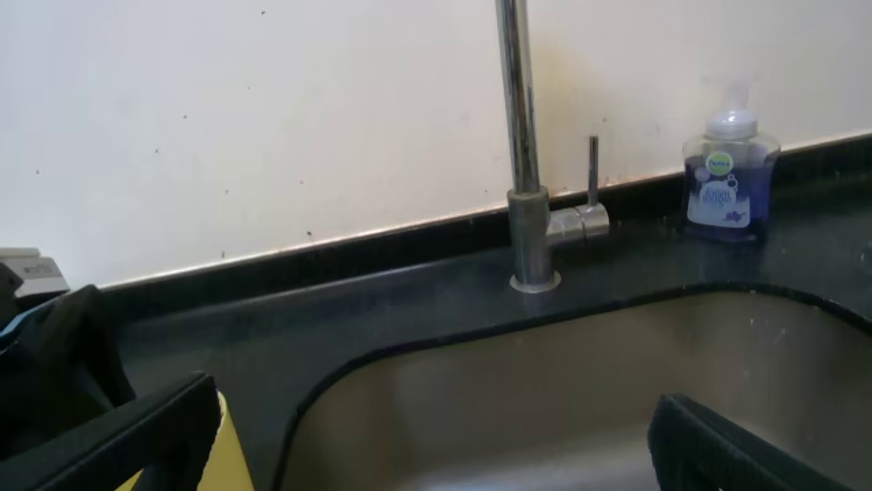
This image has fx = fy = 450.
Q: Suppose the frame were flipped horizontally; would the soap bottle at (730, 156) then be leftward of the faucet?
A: yes
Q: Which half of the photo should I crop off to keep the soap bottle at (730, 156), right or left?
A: left
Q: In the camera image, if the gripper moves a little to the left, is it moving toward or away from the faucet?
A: away from
